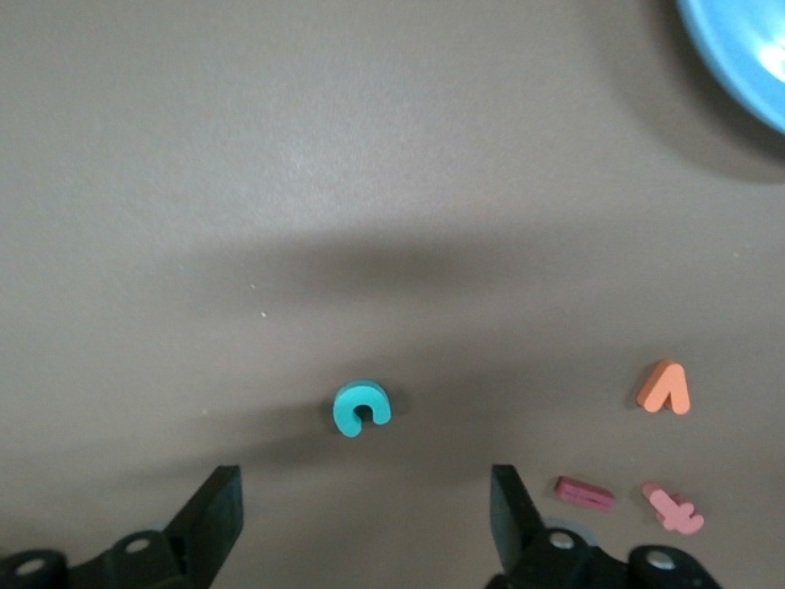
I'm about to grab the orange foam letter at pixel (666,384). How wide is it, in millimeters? 18 millimeters
